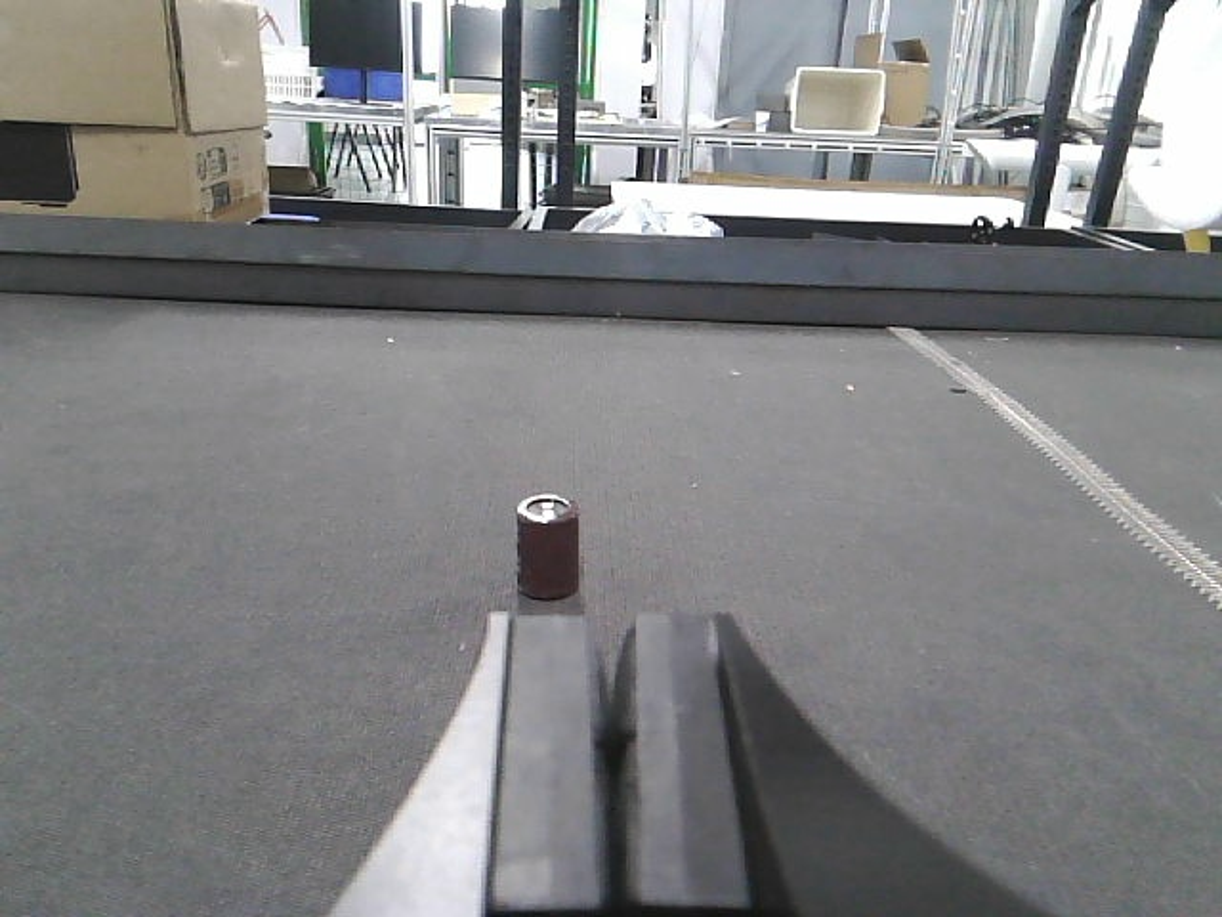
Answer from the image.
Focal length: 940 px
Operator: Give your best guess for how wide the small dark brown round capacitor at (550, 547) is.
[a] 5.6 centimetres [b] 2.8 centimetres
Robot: b
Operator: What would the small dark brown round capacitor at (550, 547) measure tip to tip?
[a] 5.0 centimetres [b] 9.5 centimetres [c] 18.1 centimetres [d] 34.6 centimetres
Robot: a
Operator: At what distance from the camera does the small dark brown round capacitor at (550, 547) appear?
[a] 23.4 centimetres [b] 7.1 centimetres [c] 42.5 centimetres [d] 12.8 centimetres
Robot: c
